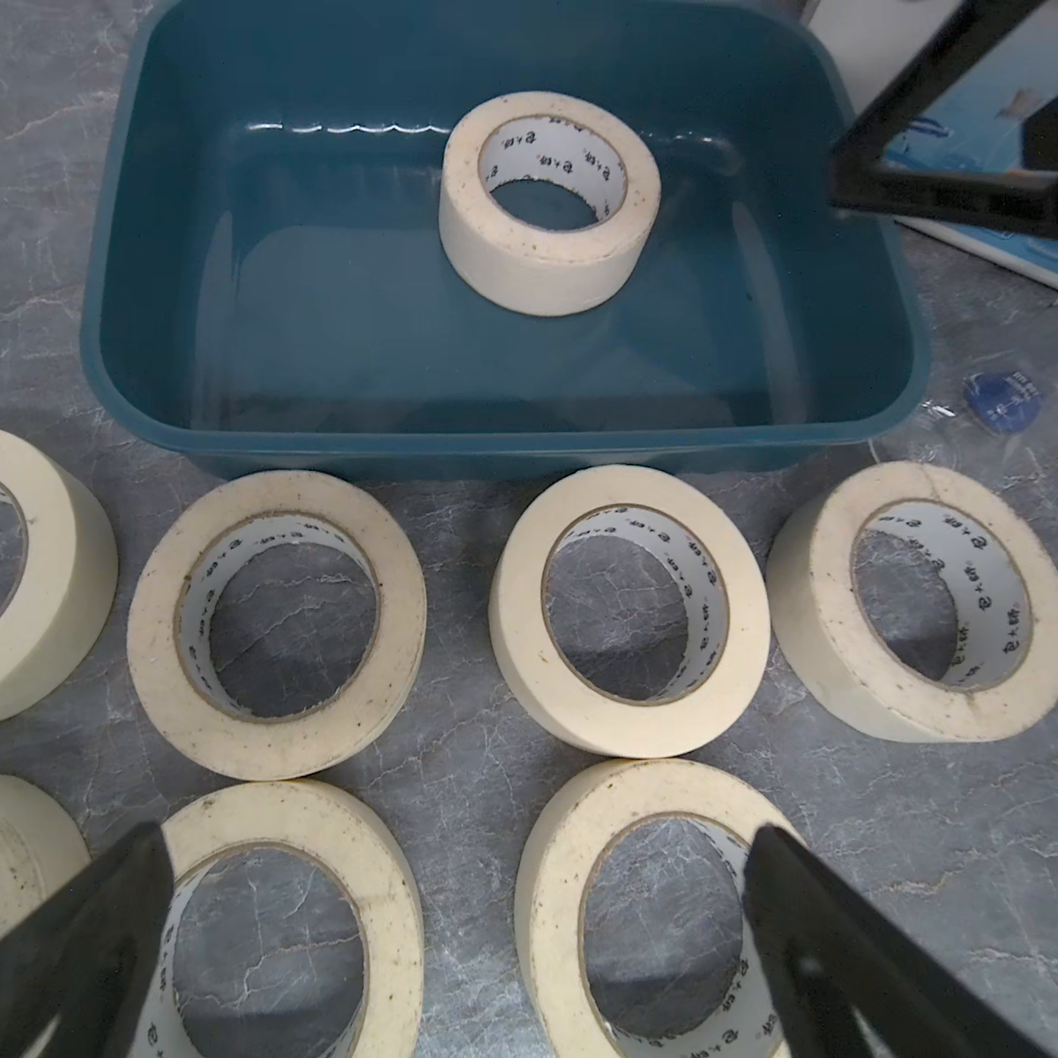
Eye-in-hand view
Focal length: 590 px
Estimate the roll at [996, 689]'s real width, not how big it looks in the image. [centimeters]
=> Probably around 12.2 centimeters.
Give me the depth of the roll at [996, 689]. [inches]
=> Around 9.5 inches.
